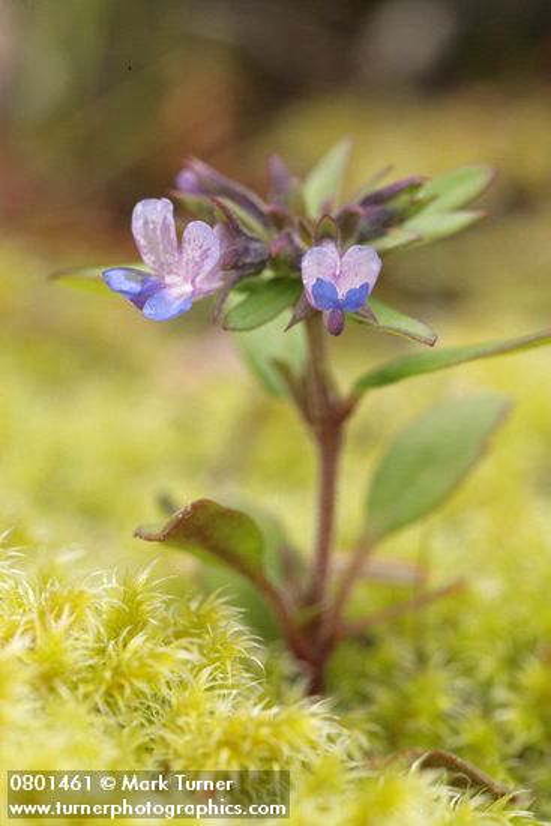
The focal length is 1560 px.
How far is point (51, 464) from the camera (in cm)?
21.3
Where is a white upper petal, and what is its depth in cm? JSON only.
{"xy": [156, 235], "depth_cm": 12.9}
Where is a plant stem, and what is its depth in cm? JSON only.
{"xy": [328, 452], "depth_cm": 15.2}
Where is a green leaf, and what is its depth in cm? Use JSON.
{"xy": [430, 460], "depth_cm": 16.2}
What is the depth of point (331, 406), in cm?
14.9
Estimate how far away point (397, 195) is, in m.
0.14
